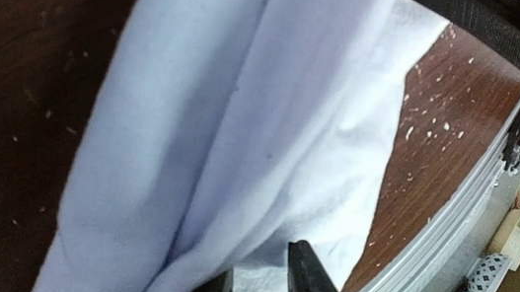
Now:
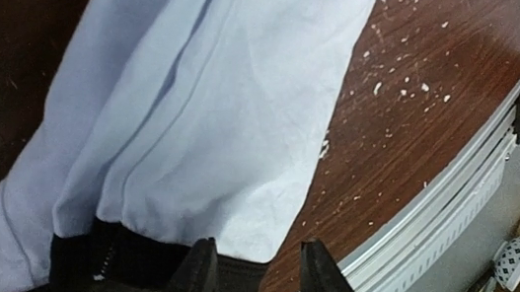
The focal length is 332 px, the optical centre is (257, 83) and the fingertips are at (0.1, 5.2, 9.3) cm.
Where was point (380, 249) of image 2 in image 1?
[381, 286]
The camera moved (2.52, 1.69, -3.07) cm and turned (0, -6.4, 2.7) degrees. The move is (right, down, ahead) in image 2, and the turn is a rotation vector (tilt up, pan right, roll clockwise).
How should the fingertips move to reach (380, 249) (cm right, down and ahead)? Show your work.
Same point in image 1: (381, 286)
Lens distortion: too large to triangulate
Depth by eye ≈ 21.6 cm
Right of the camera ≈ 9.2 cm
Down from the camera ≈ 12.4 cm
Offset = (right, down, depth) − fingertips = (9.2, 12.4, 21.6) − (0.1, 5.2, 9.3) = (9.1, 7.2, 12.3) cm
Between the fingers? no
